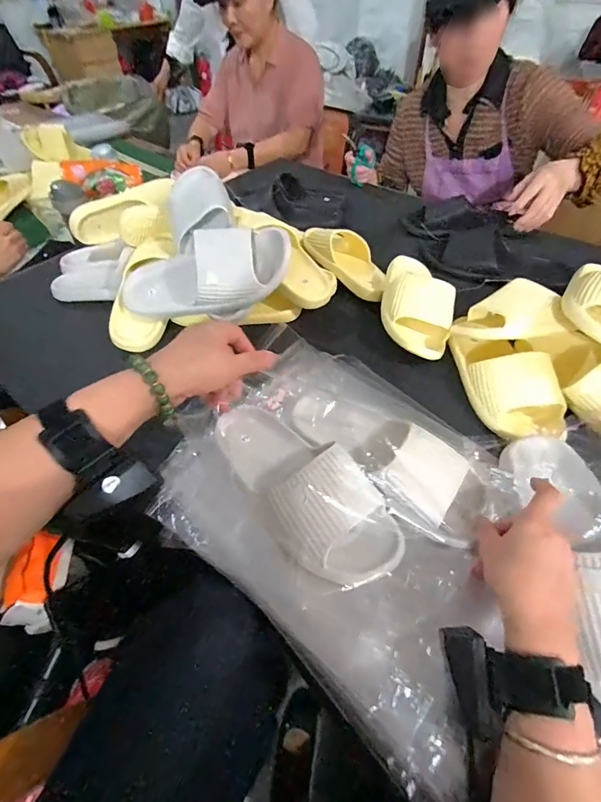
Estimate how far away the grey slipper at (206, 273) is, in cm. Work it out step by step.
Edge pixels: (127, 276), (285, 275)
True span across the line of sight ≈ 25.1 cm
Apparent span = sqrt((285 - 127)^2 + (276 - 275)^2) = 158 px
Focal length ≈ 400 px
Depth = focal length * true span / apparent span = 400 * 25.1 / 158 = 63.5 cm
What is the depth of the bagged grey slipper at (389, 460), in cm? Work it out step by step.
Edge pixels: (295, 403), (472, 541)
True span across the line of sight ≈ 26.7 cm
Apparent span = sqrt((472 - 295)^2 + (541 - 403)^2) = 224 px
Depth = focal length * true span / apparent span = 400 * 26.7 / 224 = 47.7 cm
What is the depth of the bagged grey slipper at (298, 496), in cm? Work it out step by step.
Edge pixels: (247, 404), (359, 586)
True span across the line of sight ≈ 24.1 cm
Apparent span = sqrt((359 - 247)^2 + (586 - 404)^2) = 214 px
Depth = focal length * true span / apparent span = 400 * 24.1 / 214 = 45.0 cm
